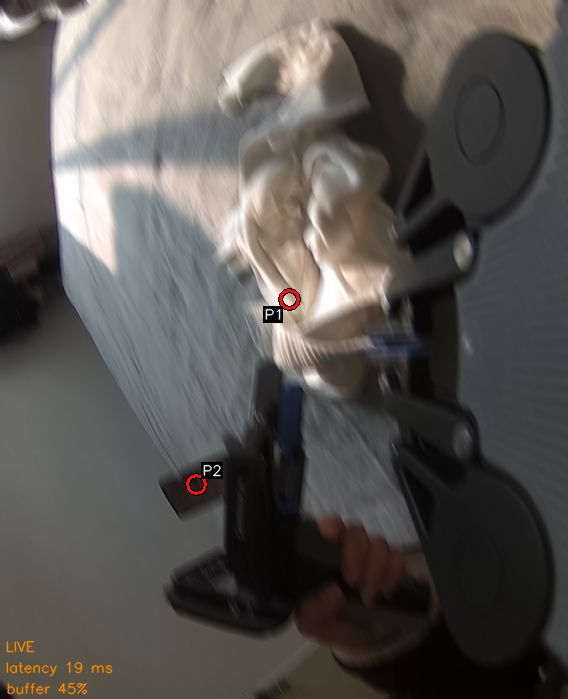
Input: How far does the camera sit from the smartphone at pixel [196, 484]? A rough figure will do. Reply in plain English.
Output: 18 inches, roughly.
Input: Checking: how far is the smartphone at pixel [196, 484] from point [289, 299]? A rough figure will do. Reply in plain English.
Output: It's about 15 inches.
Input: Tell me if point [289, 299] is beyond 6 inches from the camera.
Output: yes
